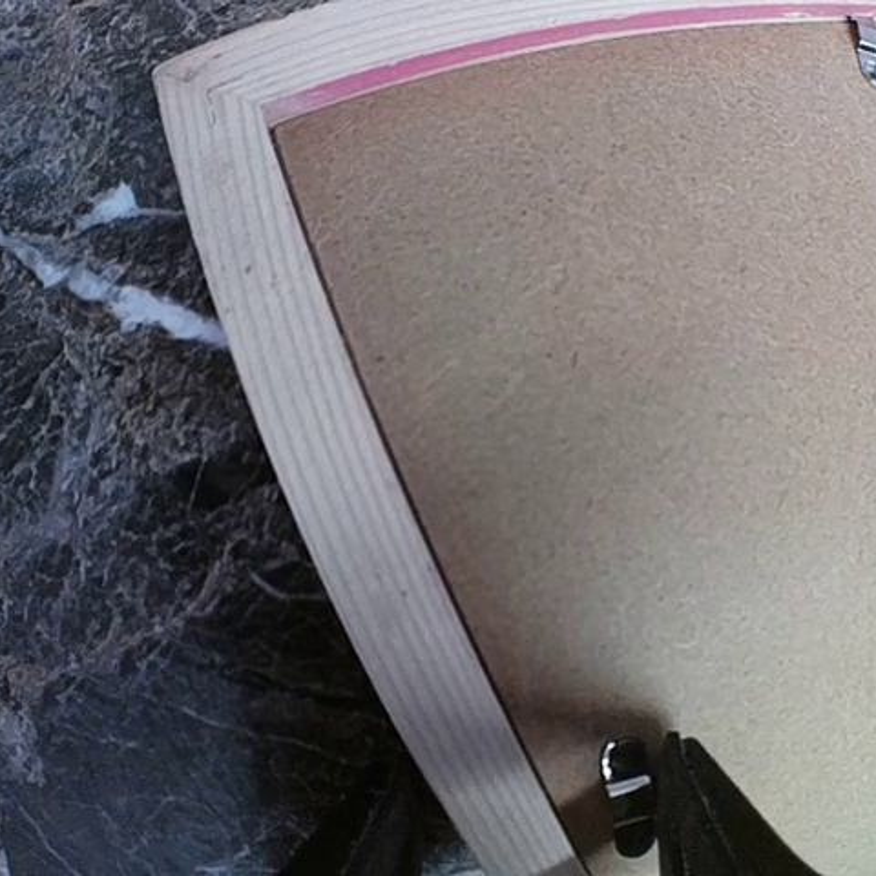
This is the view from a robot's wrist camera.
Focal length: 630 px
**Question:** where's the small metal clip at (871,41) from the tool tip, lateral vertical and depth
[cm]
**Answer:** right: 7.6, then up: 12.6, then forward: 7.2

